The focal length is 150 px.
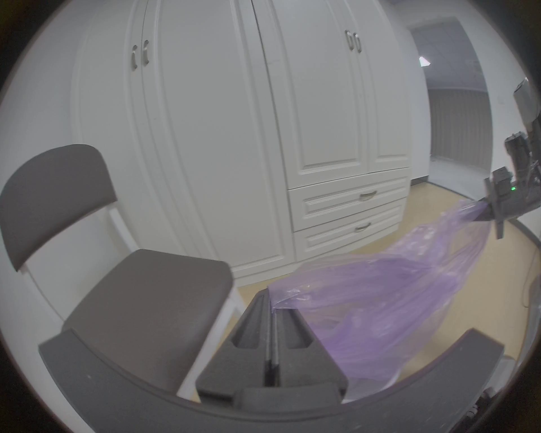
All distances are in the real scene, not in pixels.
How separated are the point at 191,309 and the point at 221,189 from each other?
382 millimetres

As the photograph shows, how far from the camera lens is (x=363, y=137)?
0.496m

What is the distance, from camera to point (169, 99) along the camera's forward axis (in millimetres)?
308

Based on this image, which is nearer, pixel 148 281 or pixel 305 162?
pixel 148 281

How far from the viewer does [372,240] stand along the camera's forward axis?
782 mm

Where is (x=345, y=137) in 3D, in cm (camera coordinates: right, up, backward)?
(28.9, 30.6, -48.3)

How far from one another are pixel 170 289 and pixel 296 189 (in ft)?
1.553

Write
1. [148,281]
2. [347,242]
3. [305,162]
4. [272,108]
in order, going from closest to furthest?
1. [148,281]
2. [272,108]
3. [305,162]
4. [347,242]

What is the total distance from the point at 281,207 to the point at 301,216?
0.095 metres

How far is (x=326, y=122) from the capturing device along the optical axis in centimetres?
44.5

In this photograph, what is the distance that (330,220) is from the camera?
62.4 centimetres

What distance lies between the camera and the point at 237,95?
0.355 m

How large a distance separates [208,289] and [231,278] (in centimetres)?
4.2

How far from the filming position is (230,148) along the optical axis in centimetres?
42.2

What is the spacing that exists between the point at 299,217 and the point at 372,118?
541 millimetres

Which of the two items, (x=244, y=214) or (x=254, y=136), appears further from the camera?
(x=244, y=214)

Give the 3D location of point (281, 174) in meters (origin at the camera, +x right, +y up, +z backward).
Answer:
(0.039, 0.148, -0.493)

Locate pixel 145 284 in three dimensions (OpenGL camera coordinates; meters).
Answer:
(-0.237, -0.130, -0.210)

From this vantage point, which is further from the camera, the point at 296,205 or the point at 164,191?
the point at 296,205

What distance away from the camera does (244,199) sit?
0.504 meters

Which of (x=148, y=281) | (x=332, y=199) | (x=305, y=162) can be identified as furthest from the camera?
(x=332, y=199)

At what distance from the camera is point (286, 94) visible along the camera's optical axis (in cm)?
38.2

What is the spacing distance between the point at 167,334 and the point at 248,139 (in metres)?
0.493
